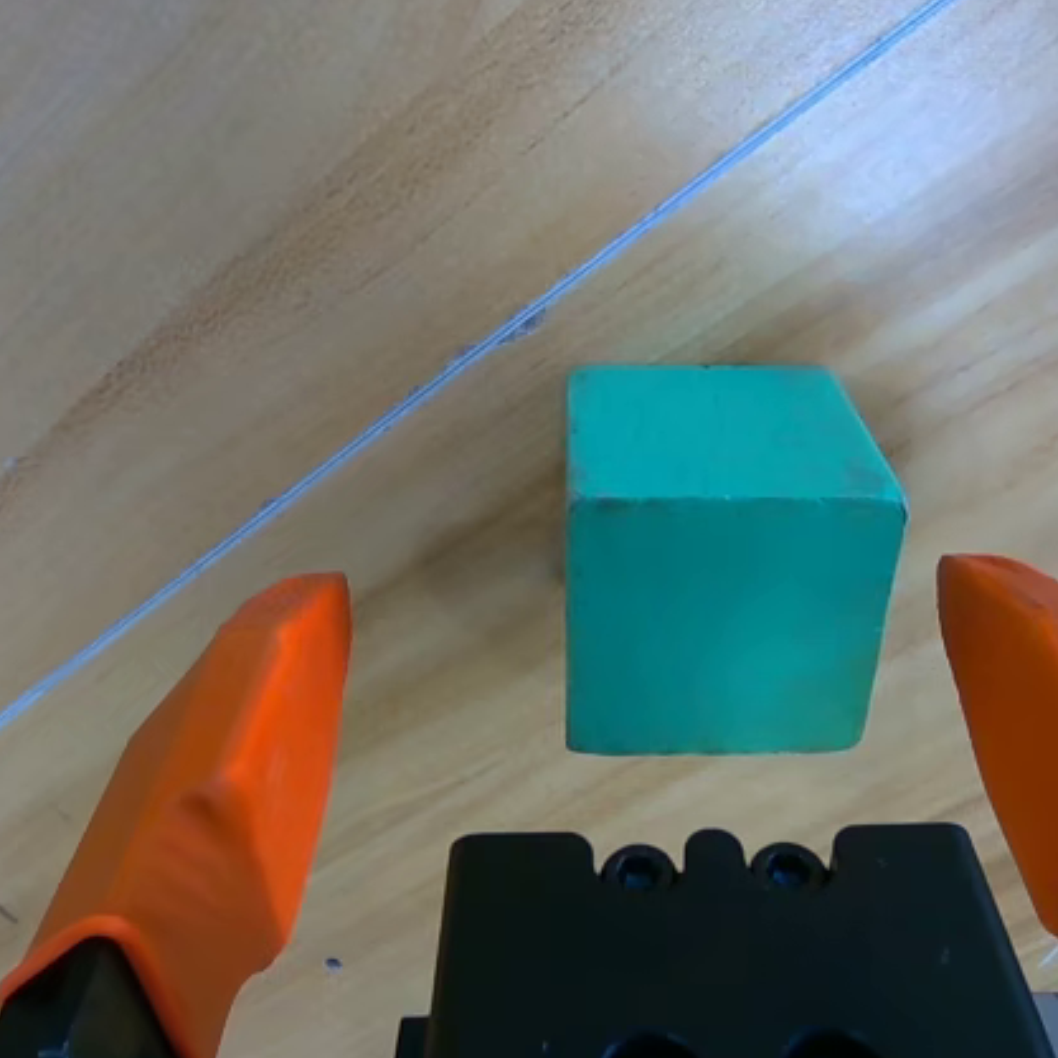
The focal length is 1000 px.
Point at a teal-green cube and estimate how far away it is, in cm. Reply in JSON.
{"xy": [734, 498], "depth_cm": 11.6}
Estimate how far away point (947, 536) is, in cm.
16.7
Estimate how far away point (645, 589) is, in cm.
12.2
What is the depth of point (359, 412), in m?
0.152
